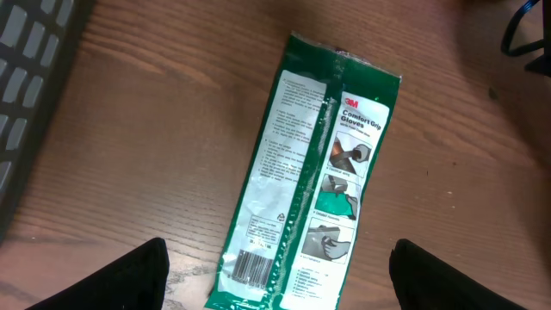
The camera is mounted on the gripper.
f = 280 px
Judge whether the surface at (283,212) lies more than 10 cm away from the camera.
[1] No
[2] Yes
2
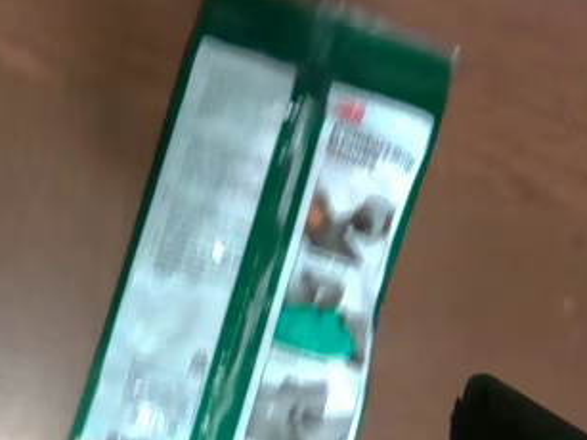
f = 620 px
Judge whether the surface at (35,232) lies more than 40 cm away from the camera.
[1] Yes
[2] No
2
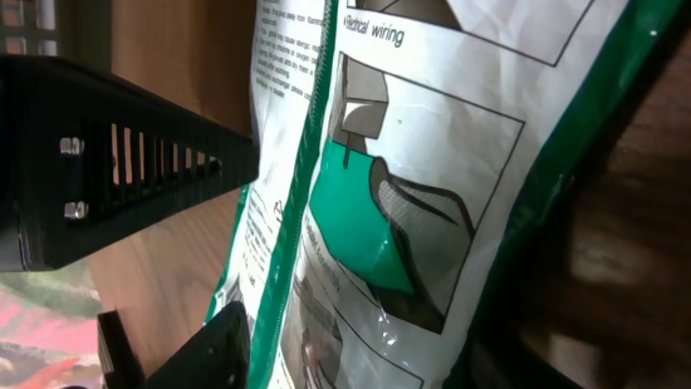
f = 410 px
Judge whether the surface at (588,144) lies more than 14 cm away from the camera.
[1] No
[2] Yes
1
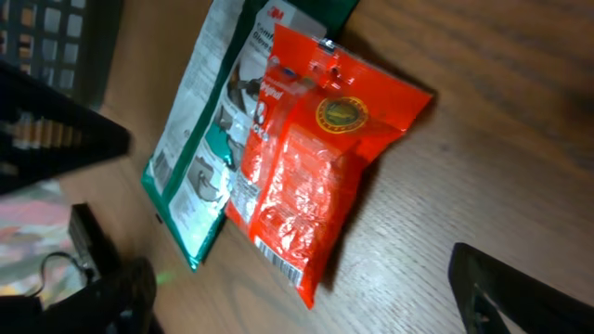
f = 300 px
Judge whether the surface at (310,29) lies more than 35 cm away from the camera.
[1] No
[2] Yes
1
